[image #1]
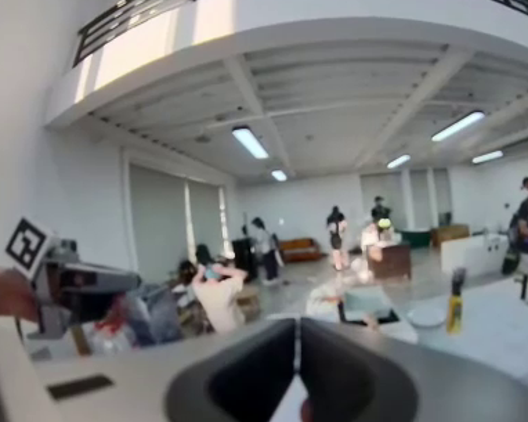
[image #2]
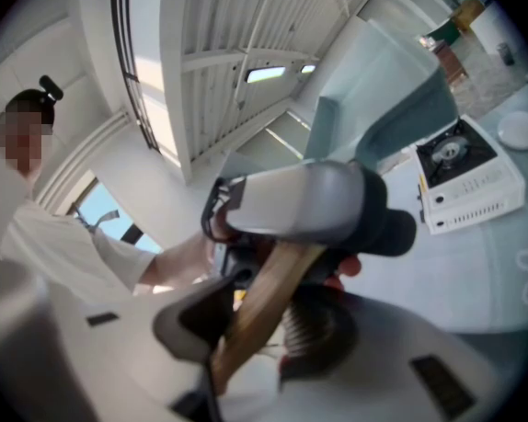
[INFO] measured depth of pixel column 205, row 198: 8.5 ft.
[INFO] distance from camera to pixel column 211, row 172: 9.1 ft.
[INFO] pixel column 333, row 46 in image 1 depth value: 4.8 ft.
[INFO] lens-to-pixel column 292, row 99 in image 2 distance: 15.9 ft.
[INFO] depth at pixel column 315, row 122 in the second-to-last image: 10.0 ft.
